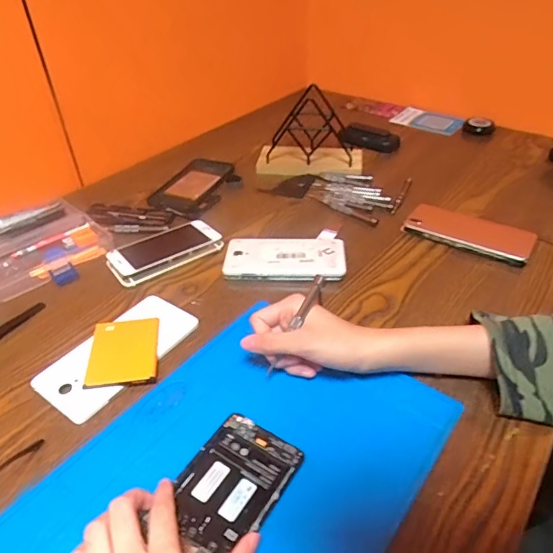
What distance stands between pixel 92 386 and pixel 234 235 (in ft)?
0.904

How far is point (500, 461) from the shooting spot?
361 millimetres

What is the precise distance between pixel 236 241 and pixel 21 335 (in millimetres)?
259

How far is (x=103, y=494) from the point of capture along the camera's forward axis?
344 millimetres

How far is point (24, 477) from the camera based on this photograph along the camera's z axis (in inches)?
14.11

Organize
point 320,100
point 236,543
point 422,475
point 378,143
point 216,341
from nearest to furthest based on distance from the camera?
1. point 236,543
2. point 422,475
3. point 216,341
4. point 320,100
5. point 378,143

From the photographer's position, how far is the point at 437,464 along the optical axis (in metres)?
0.358

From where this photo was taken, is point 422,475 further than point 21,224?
No

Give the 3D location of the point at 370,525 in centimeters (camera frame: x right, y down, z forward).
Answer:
(6.6, 17.5, 32.3)

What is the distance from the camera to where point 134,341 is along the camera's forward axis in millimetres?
456

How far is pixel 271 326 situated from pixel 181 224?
0.265m

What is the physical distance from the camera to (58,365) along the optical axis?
0.437 metres

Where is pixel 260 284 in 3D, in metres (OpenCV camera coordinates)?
(-0.019, 0.009, 0.538)

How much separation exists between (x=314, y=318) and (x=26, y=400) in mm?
268

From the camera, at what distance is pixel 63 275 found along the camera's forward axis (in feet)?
1.793

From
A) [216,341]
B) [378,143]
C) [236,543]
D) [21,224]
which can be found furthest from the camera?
[378,143]

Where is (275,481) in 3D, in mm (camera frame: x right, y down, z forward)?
(-1, 154, 346)

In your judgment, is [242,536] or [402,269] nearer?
[242,536]

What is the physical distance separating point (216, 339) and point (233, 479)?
0.151 meters

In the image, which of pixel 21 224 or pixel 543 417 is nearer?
pixel 543 417

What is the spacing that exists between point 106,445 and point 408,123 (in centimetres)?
79.4

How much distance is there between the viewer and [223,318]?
49.8 centimetres

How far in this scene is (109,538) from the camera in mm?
279
